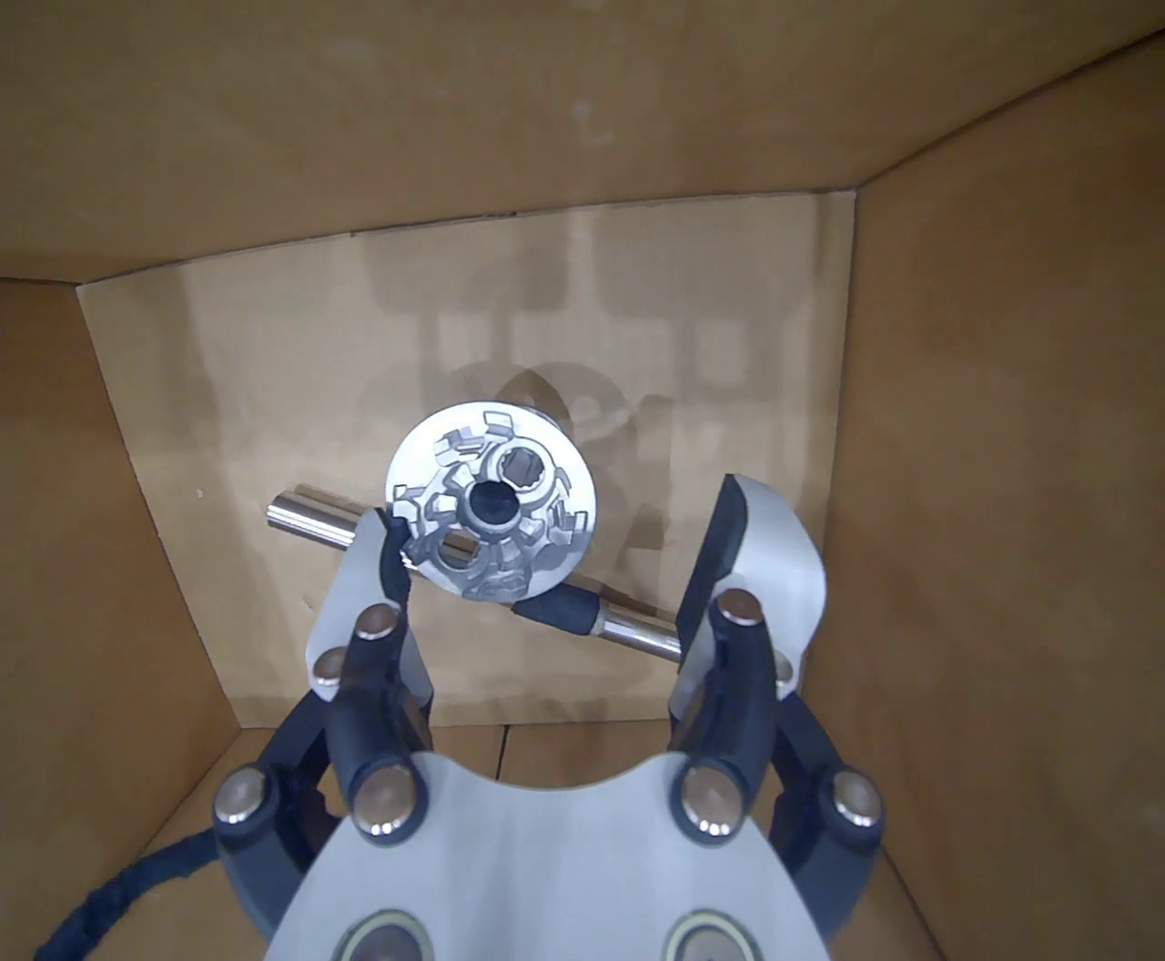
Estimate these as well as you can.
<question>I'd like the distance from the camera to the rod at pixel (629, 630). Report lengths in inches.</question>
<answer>Roughly 7.2 in.</answer>
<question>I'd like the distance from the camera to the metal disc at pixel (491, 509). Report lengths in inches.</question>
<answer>Roughly 5.0 in.</answer>
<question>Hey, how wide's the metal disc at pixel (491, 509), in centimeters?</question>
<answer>Roughly 5.1 cm.</answer>
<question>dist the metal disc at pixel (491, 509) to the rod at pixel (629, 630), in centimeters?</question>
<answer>Close to 9.1 cm.</answer>
